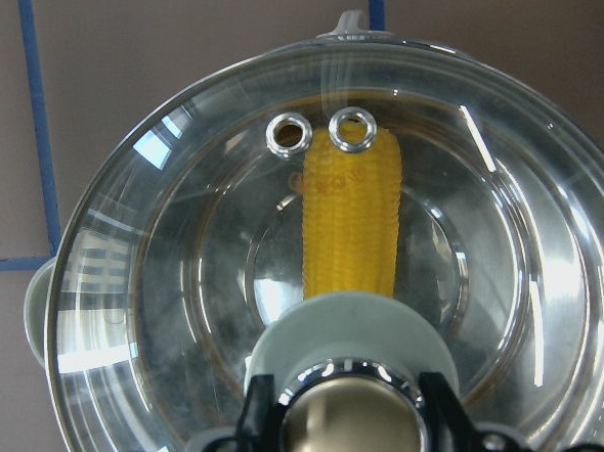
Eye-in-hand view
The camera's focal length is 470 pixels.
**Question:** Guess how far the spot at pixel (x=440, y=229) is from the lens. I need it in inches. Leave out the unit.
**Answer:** 11.3

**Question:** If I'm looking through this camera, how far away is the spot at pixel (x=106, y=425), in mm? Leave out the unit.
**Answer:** 210

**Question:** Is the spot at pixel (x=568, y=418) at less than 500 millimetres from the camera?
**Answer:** yes

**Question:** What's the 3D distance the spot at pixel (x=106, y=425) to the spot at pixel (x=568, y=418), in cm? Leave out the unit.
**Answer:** 20.8

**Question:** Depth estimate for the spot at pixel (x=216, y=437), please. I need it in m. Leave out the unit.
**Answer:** 0.115

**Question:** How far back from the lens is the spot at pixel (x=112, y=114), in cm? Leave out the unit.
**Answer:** 33.5

